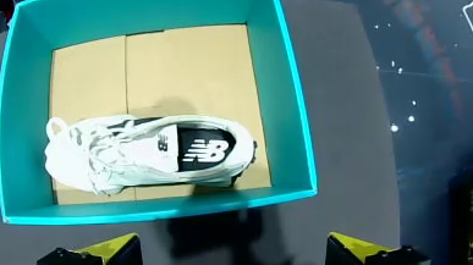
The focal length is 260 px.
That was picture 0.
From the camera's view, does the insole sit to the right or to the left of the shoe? right
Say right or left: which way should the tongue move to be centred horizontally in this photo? right
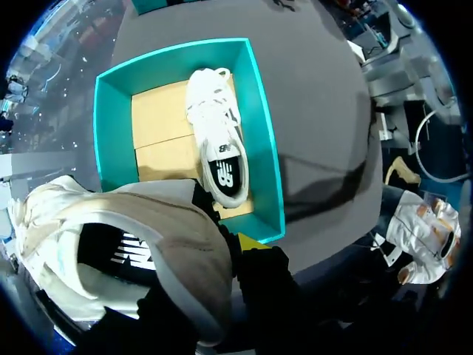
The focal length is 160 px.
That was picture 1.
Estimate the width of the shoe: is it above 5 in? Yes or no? no
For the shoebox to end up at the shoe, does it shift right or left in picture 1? right
